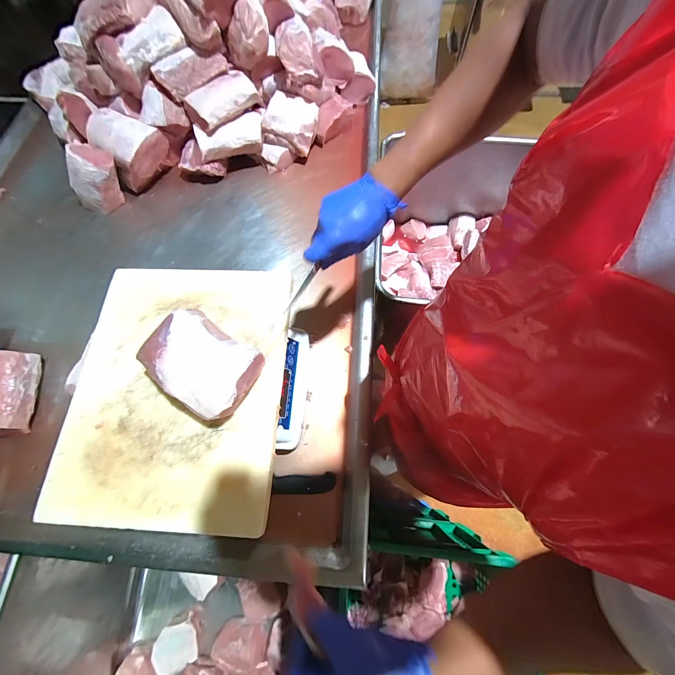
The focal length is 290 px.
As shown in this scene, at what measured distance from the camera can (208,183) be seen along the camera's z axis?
32.54 inches

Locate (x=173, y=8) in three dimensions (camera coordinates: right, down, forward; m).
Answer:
(-0.392, -0.790, 0.697)

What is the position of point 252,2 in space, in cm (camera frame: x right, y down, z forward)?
(-20.8, -81.9, 71.0)

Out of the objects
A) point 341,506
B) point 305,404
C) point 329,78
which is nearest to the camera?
point 341,506

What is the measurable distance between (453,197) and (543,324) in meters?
1.296

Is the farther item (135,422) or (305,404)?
(305,404)

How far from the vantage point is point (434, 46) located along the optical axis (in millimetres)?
1872

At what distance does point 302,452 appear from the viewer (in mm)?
557

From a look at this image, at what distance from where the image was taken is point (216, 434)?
15.86 inches

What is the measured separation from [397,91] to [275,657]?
3059mm

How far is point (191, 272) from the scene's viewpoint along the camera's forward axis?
0.487 m

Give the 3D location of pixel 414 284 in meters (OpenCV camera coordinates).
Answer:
(0.324, -0.223, 1.218)

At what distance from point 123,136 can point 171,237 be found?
0.886 ft

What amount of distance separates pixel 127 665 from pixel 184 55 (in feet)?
5.857

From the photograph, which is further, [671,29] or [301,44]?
[301,44]

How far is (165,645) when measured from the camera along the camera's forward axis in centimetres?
93.7

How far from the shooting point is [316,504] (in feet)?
1.707

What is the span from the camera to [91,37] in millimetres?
704

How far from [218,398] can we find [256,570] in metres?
0.339

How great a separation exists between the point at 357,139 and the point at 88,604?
1712 millimetres

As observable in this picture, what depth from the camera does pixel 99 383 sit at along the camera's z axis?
436 mm

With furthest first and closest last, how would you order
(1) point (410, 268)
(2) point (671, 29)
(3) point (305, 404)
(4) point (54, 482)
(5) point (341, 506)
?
(1) point (410, 268), (3) point (305, 404), (5) point (341, 506), (4) point (54, 482), (2) point (671, 29)
